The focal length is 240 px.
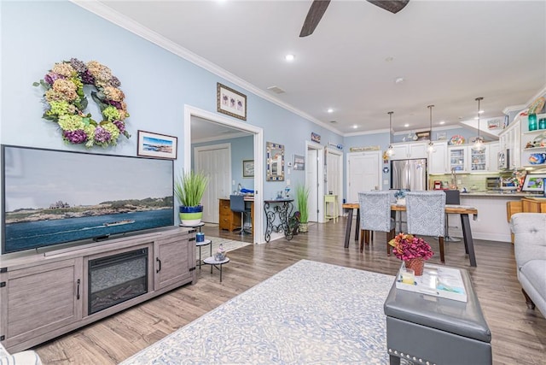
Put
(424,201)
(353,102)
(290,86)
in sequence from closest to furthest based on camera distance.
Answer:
(424,201) < (290,86) < (353,102)

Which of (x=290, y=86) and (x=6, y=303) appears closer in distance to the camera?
(x=6, y=303)

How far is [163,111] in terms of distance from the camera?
2930 mm

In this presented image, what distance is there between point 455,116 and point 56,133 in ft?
25.5

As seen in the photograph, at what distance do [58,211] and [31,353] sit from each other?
1.34m

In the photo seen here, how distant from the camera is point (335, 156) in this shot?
8062 millimetres

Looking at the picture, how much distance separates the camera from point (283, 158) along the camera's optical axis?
5277mm

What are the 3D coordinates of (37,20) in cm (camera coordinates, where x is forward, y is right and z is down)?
(201, -194, -134)

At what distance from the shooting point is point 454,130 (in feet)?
23.2

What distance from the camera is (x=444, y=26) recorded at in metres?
2.66

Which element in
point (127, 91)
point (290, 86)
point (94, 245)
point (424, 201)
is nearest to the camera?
point (94, 245)

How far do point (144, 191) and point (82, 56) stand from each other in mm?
1358

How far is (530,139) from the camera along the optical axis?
4.34 m

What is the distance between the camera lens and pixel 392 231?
413cm

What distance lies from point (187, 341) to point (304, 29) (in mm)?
2765

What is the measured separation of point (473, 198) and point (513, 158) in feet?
4.16

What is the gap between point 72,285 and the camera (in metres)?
1.84

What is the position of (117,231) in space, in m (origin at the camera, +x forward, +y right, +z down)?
(2.29, -1.46, 0.46)

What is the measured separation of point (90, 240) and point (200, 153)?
5.61 m

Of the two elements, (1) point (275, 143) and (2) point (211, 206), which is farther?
(2) point (211, 206)

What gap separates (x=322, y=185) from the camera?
22.9 feet

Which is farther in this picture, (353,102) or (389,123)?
(389,123)

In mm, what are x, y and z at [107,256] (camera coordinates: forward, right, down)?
(2066, -1404, 624)
